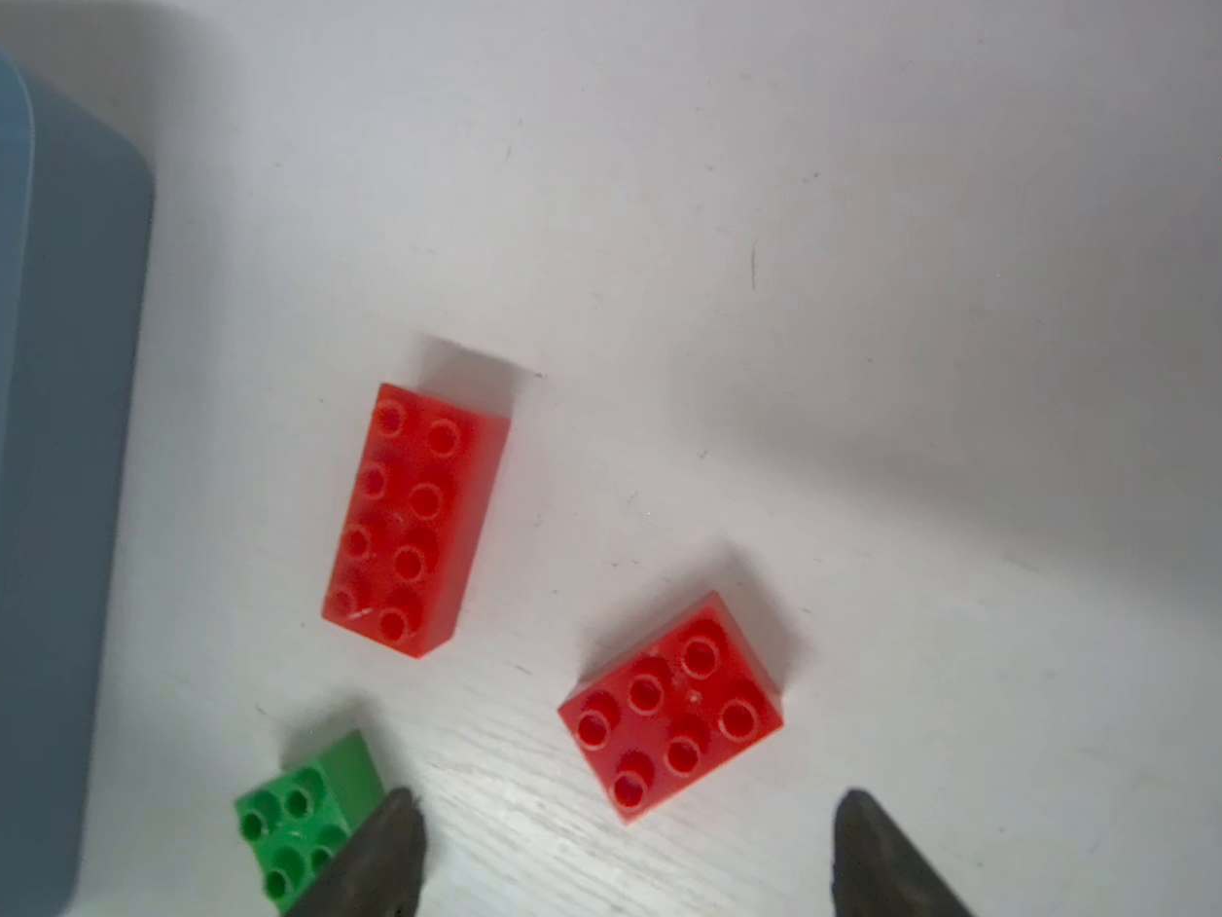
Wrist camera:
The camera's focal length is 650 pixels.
1. how long is the short red brick near (x=671, y=707) actually, not in the image
Answer in cm.
Around 5.0 centimeters.
2. Give the depth of the short red brick near (x=671, y=707) relative to the camera. Answer in cm.
Around 16.1 centimeters.
